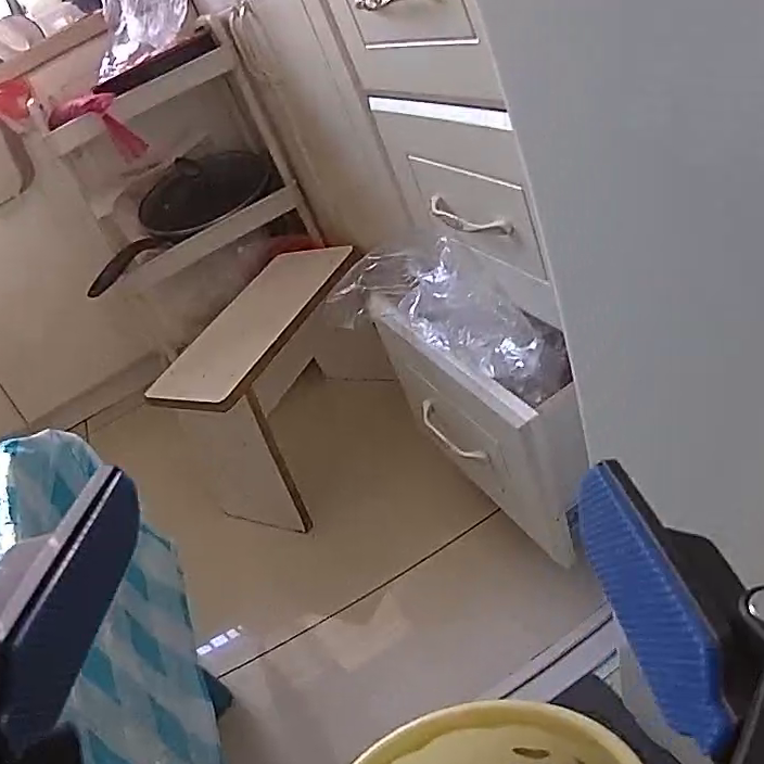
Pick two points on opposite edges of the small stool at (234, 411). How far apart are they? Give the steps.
Physical span ≈ 36.8 cm
Edges: (220, 506), (255, 278)
Span in pixels = √((255 - 220)² + (506 - 278)²) = 231 px
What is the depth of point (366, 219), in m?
0.966
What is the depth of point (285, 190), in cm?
118.3
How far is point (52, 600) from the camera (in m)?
0.074
